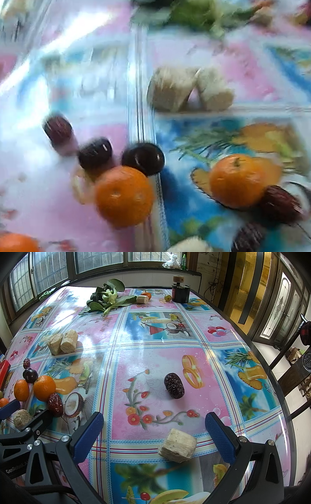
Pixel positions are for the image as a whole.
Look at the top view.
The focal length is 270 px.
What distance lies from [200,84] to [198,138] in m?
0.05

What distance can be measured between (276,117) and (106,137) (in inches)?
6.08

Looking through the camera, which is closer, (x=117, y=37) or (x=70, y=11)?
(x=117, y=37)

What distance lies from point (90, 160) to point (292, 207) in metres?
0.14

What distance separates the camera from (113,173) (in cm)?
15.5

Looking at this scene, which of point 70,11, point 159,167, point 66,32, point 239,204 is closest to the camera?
point 239,204

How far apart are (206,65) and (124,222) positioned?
20.3cm

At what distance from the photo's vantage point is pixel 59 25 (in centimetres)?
36.2

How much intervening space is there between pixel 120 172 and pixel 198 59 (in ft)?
0.62

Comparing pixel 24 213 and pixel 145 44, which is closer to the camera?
pixel 24 213

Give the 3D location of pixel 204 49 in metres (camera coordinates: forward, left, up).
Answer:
(0.315, -0.057, 0.095)

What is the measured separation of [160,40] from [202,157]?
189 mm

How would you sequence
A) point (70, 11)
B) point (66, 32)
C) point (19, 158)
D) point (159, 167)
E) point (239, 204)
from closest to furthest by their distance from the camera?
1. point (239, 204)
2. point (159, 167)
3. point (19, 158)
4. point (66, 32)
5. point (70, 11)

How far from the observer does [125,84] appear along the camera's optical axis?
26.6cm

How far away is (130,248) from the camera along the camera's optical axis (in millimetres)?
152

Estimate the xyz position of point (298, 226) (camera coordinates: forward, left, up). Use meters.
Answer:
(0.157, -0.099, -0.068)

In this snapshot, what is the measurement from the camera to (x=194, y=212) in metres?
0.17

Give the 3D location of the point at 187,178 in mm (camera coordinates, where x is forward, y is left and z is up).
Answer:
(188, -23, -37)

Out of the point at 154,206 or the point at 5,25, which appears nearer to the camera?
the point at 154,206

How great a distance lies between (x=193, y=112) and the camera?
0.770 feet

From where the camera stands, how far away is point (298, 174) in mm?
187

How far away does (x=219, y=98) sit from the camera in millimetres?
221

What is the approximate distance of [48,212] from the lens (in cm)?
17.2
